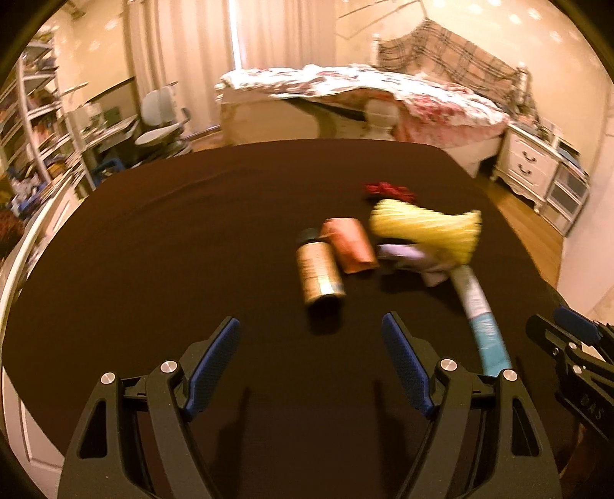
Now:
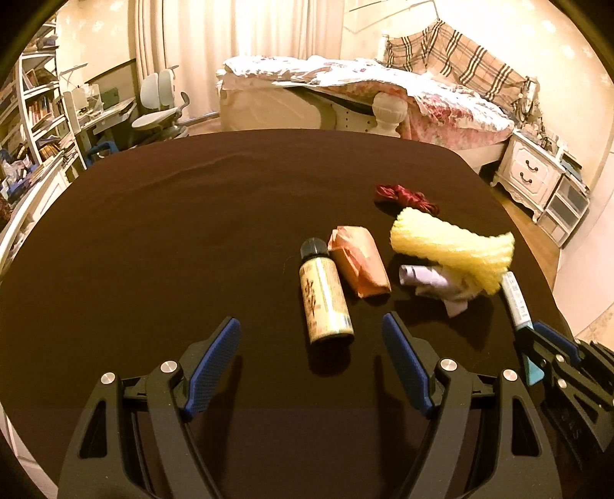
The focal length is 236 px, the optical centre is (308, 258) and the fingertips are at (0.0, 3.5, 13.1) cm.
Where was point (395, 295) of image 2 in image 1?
[381, 270]
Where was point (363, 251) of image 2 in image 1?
[351, 237]
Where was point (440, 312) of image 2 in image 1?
[419, 283]
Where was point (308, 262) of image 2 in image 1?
[303, 246]
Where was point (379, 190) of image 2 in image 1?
[366, 188]
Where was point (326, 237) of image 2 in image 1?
[319, 227]
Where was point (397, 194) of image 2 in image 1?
[382, 190]
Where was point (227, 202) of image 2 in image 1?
[231, 207]
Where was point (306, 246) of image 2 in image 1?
[302, 235]
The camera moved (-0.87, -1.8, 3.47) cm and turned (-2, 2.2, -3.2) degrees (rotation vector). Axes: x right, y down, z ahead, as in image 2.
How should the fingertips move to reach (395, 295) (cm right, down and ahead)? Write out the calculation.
Same point in image 1: (381, 270)
Lens distortion: small
Without the rotation = (381, 270) rotated by (2, -2.2, 3.2) degrees = (371, 265)
Parallax in y = 265 - 295 = -30 px
Pixels from centre = 265 - 258 = 7 px
Depth = (focal length × move down - pixels from centre × move ahead) / parallax = (236 × (-1.8) - 7 × 3.47) / (-30) = (-424.8 - 24.29) / (-30) = -449.09 / (-30) = 15.0 cm
Right of the camera ≈ 5.9 cm
Down from the camera ≈ 2.5 cm
Offset = (right, down, depth) - fingertips = (5.9, 2.5, 15.0) - (0.0, 3.5, 13.1) = (5.9, -1.0, 1.9) cm
Between the fingers? no
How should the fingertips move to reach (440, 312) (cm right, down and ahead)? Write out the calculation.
Same point in image 1: (419, 283)
Lens distortion: too large to triangulate
Estimated depth ≈ 13.7 cm
Right of the camera ≈ 8.9 cm
Down from the camera ≈ 3.6 cm
Offset = (right, down, depth) - fingertips = (8.9, 3.6, 13.7) - (0.0, 3.5, 13.1) = (8.9, 0.1, 0.6) cm
Between the fingers? no
